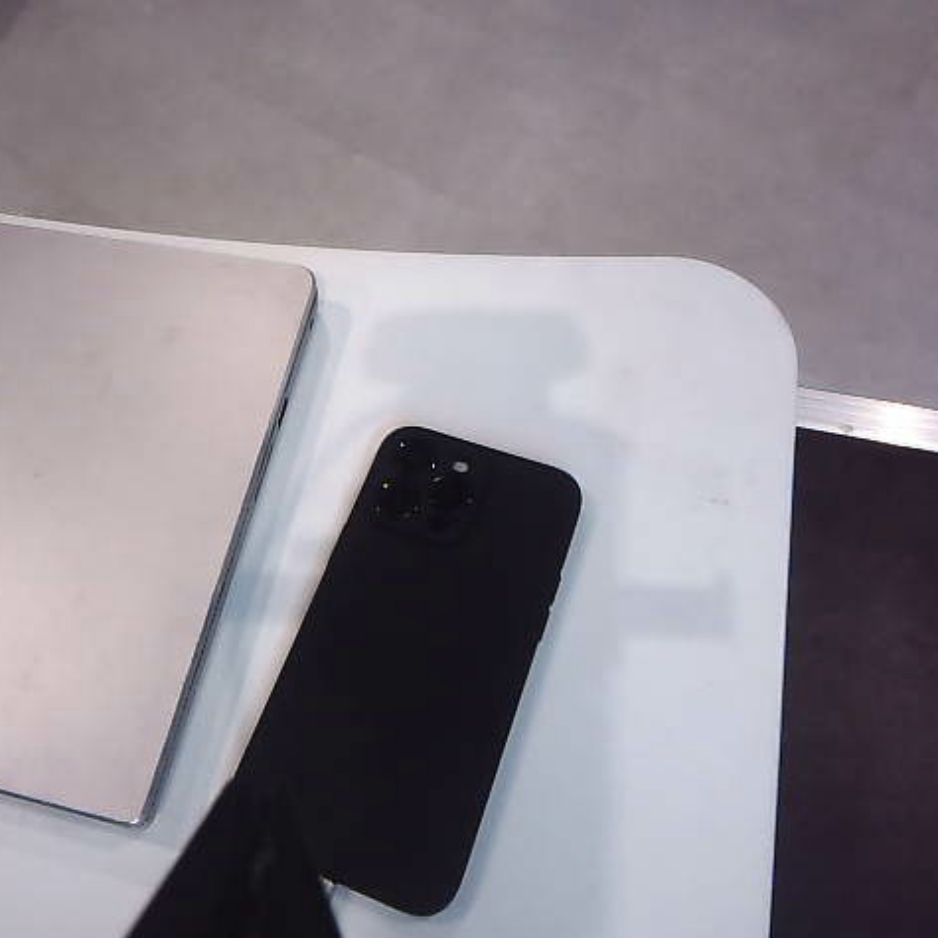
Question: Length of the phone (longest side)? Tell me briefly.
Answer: Approximately 162 mm.

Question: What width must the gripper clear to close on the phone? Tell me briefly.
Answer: Approximately 79 mm.

